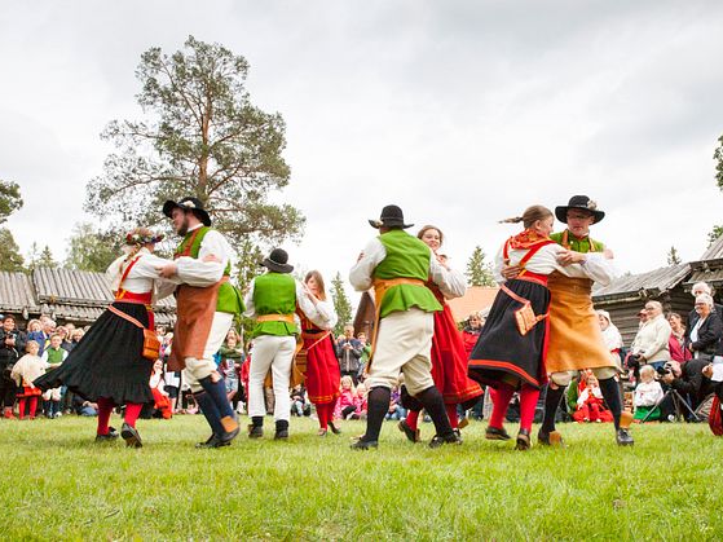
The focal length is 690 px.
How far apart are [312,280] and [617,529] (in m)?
5.66

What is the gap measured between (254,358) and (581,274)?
3629 millimetres

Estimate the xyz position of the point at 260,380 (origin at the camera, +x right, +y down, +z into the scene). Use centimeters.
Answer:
(-107, 117, 746)

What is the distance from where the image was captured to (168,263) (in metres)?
5.64

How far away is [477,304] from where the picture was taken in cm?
4669

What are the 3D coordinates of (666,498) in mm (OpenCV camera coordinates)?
(1393, 1040, 3084)

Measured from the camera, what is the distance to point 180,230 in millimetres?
6021

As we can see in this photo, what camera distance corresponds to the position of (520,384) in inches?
209

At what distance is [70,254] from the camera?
5963cm

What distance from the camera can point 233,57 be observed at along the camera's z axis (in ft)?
92.5

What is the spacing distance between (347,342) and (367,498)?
12.4 meters

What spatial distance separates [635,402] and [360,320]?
16.0m

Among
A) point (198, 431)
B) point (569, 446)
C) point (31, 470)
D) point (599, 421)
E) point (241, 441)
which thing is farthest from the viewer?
point (599, 421)

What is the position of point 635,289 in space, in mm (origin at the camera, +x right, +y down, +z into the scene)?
(8673, 574, 21442)

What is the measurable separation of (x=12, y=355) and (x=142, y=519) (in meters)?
11.6

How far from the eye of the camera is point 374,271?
221 inches

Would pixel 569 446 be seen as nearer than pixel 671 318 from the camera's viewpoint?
Yes

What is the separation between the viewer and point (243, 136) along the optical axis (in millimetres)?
27407

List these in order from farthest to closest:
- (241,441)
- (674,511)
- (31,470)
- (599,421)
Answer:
(599,421) → (241,441) → (31,470) → (674,511)

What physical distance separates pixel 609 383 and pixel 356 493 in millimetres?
3066

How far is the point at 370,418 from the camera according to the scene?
5398mm

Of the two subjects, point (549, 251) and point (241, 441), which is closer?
point (549, 251)

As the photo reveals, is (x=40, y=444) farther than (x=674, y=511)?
Yes
